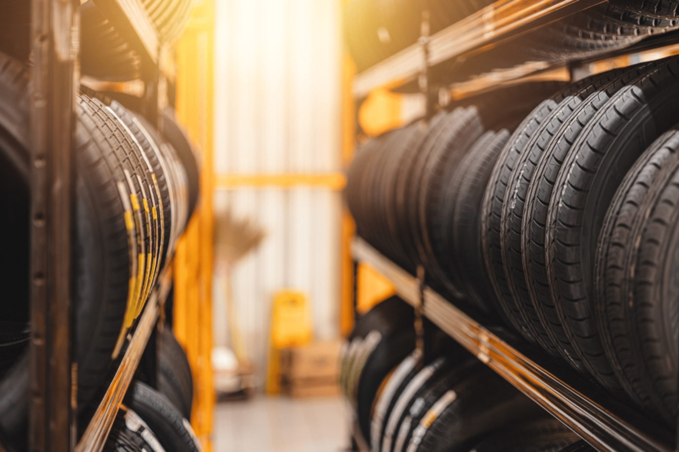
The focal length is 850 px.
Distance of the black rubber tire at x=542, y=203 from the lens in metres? 1.76 metres
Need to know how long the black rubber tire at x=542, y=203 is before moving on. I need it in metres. 0.58 metres
